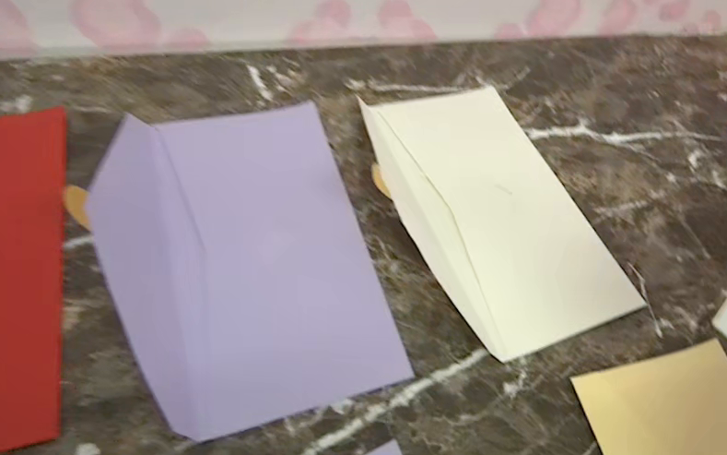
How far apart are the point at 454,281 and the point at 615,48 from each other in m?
0.331

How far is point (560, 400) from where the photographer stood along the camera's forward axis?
0.335m

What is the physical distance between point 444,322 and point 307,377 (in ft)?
0.274

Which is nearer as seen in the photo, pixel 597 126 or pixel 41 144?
pixel 41 144

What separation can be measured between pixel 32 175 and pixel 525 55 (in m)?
0.381

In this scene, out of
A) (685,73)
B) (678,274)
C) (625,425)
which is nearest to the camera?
(625,425)

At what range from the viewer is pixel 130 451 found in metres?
0.315

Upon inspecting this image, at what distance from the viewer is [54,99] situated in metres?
0.465

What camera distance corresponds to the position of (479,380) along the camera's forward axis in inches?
13.45

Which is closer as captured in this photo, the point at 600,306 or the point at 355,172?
the point at 600,306

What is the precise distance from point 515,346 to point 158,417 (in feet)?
0.619

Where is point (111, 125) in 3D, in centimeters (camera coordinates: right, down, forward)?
(-15.9, -6.2, 45.3)

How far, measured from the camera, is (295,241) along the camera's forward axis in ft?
1.301

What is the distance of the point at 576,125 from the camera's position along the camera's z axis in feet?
1.606

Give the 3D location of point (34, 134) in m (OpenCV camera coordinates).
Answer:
(-0.198, -0.054, 0.439)

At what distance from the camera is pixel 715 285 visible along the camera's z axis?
0.392 meters

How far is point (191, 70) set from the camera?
49.4cm

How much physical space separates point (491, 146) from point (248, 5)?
8.93 inches

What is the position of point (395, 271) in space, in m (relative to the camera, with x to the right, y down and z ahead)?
(0.023, 0.026, 0.387)

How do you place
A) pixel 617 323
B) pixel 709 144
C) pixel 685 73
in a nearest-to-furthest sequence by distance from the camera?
pixel 617 323 → pixel 709 144 → pixel 685 73

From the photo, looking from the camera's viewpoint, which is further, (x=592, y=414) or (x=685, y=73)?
(x=685, y=73)

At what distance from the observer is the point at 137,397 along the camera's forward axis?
33.2 cm

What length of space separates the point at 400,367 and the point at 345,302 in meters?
0.050
